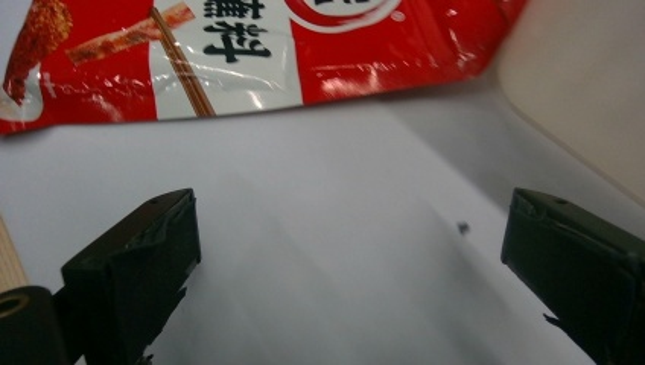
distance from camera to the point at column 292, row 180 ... 13.2 cm
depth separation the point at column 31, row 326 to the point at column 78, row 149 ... 8.5 cm
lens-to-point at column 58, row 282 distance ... 11.4 cm
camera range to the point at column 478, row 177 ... 13.4 cm
